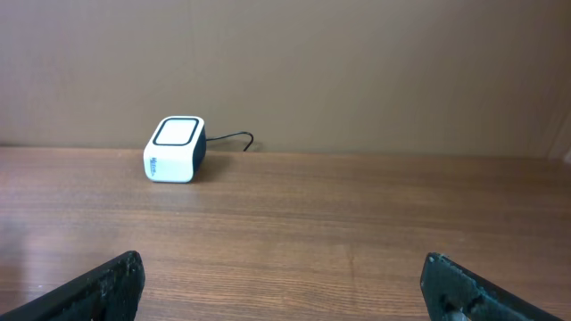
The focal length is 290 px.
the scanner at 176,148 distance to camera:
50 cm
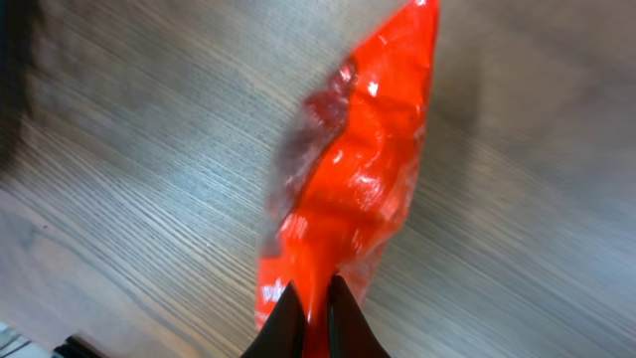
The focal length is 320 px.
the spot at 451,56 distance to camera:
17 cm
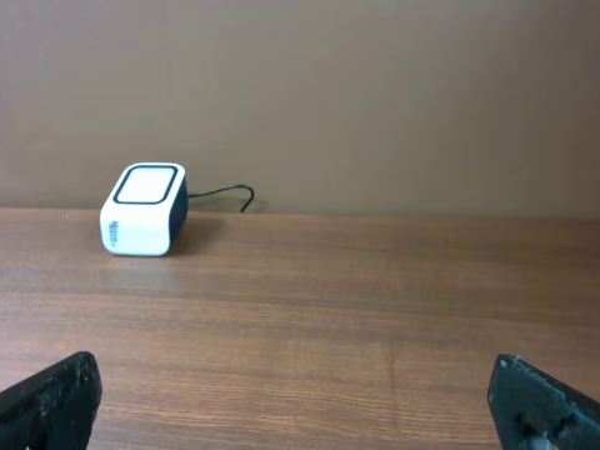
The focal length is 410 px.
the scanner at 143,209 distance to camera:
50 cm
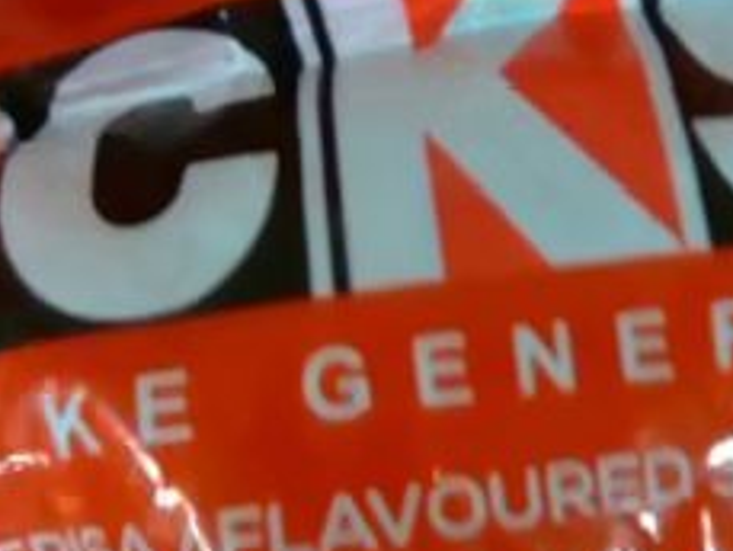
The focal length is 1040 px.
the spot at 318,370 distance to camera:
7 cm
